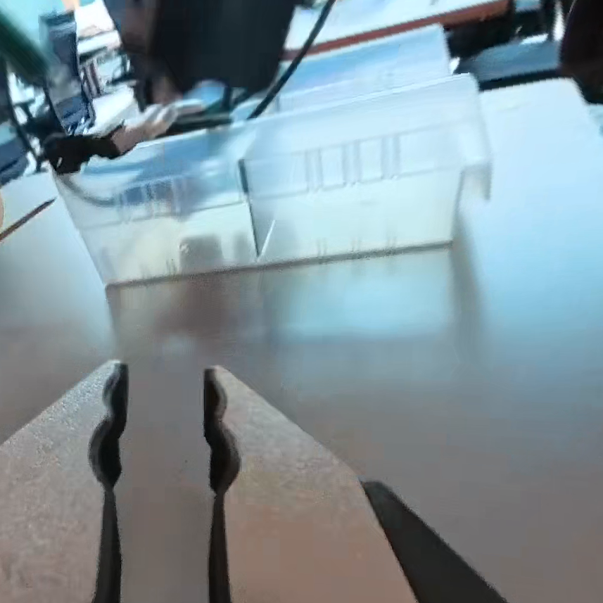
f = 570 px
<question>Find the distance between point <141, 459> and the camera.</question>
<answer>The camera is 26 cm from point <141, 459>.</answer>
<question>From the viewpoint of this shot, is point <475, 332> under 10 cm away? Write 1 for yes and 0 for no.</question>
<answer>0</answer>
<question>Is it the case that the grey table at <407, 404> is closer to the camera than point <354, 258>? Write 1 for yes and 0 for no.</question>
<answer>1</answer>
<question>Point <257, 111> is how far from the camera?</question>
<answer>About 51 cm from the camera.</answer>
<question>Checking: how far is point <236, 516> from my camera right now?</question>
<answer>About 8 cm from the camera.</answer>
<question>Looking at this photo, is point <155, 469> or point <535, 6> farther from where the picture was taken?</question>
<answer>point <535, 6></answer>
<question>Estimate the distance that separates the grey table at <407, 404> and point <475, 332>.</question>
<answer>approx 7 cm</answer>
